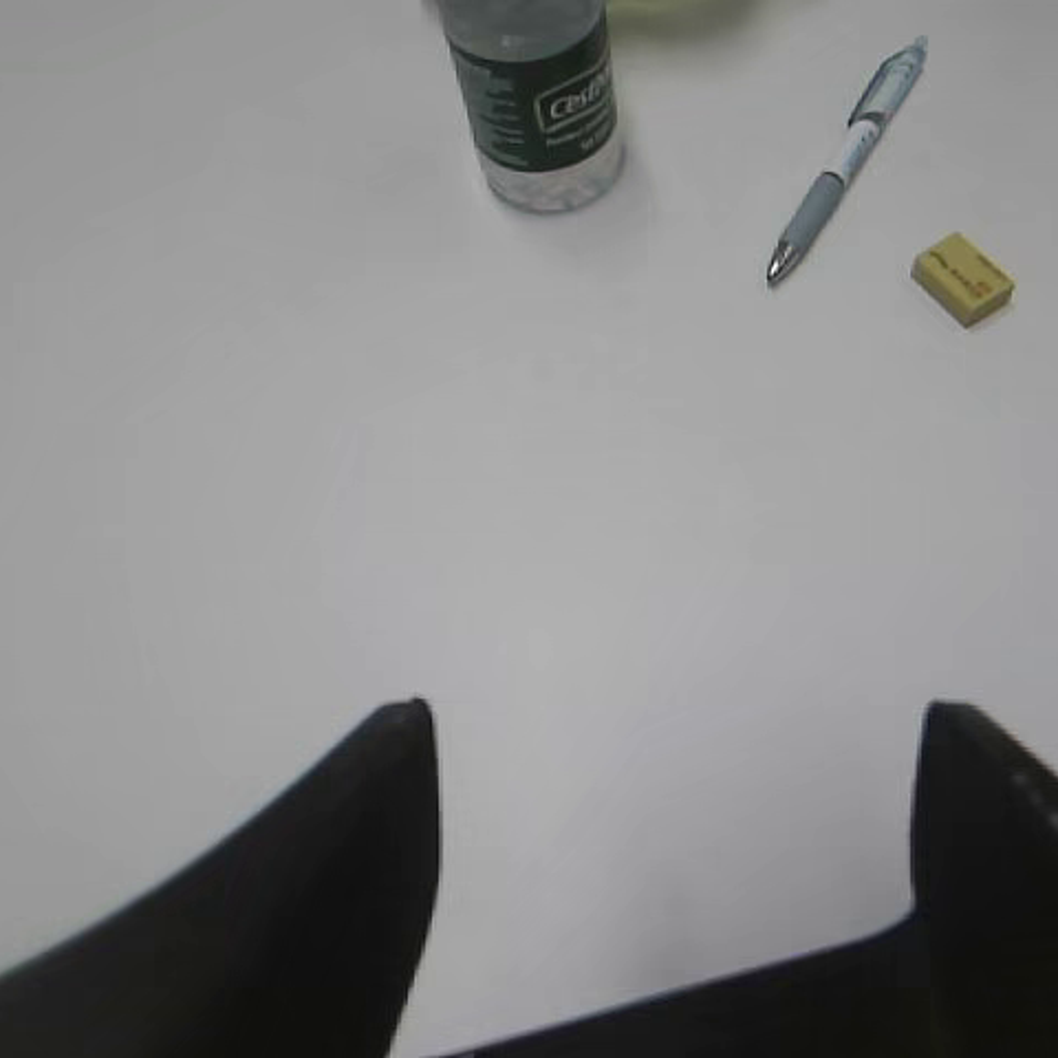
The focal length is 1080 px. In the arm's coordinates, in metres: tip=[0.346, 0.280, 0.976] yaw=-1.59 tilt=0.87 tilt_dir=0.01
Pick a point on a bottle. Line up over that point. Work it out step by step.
Bottle: pixel (527, 100)
Going straight down, the gripper lands at: (686, 977)
Offset right in the image ≈ -0.052 m
Offset up in the image ≈ 0.279 m
Image right, in the arm's axes = (cos(yaw), sin(yaw)) = (cos(-1.59), sin(-1.59)) = (-0.019, -1.000)
Image up, in the arm's axes = (-sin(yaw), cos(yaw)) = (1.000, -0.019)
Move = offset right * image right + offset up * image up = -0.052 * (-0.019, -1.000) + 0.279 * (1.000, -0.019) = (0.280, 0.047) m
Target = tip + move = (0.346, 0.280) + (0.280, 0.047) = (0.626, 0.327) m
Distance to move = sqrt(0.280^2 + 0.047^2) = 0.284 m
Lined up to begin with (within 0.02 m)? 0.284 >= 0.02, so no
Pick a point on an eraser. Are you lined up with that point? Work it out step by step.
Eraser: pixel (962, 281)
Going straight down, the gripper lands at: (686, 977)
Offset right in the image ≈ 0.105 m
Offset up in the image ≈ 0.234 m
Image right, in the arm's axes = (cos(yaw), sin(yaw)) = (cos(-1.59), sin(-1.59)) = (-0.019, -1.000)
Image up, in the arm's axes = (-sin(yaw), cos(yaw)) = (1.000, -0.019)
Move = offset right * image right + offset up * image up = 0.105 * (-0.019, -1.000) + 0.234 * (1.000, -0.019) = (0.232, -0.109) m
Target = tip + move = (0.346, 0.280) + (0.232, -0.109) = (0.578, 0.171) m
Distance to move = sqrt(0.232^2 + (-0.109)^2) = 0.256 m
Lined up (within 0.02 m)? 0.256 >= 0.02, so no
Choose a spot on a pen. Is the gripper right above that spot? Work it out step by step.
Pen: pixel (847, 159)
Going straight down, the gripper lands at: (686, 977)
Offset right in the image ≈ 0.068 m
Offset up in the image ≈ 0.297 m
Image right, in the arm's axes = (cos(yaw), sin(yaw)) = (cos(-1.59), sin(-1.59)) = (-0.019, -1.000)
Image up, in the arm's axes = (-sin(yaw), cos(yaw)) = (1.000, -0.019)
Move = offset right * image right + offset up * image up = 0.068 * (-0.019, -1.000) + 0.297 * (1.000, -0.019) = (0.296, -0.074) m
Target = tip + move = (0.346, 0.280) + (0.296, -0.074) = (0.642, 0.206) m
Distance to move = sqrt(0.296^2 + (-0.074)^2) = 0.305 m
Lined up (within 0.02 m)? 0.305 >= 0.02, so no
